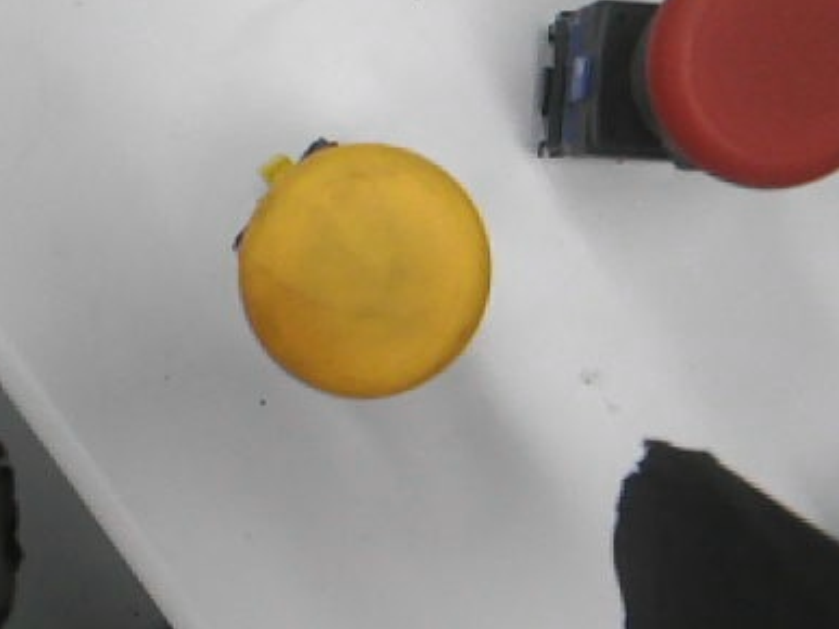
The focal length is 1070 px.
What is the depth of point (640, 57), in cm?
17.6
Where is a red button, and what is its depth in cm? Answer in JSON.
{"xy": [777, 40], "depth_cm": 15.8}
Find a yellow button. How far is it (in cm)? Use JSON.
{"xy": [367, 246], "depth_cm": 15.8}
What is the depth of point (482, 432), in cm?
23.8
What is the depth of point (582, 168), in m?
0.234
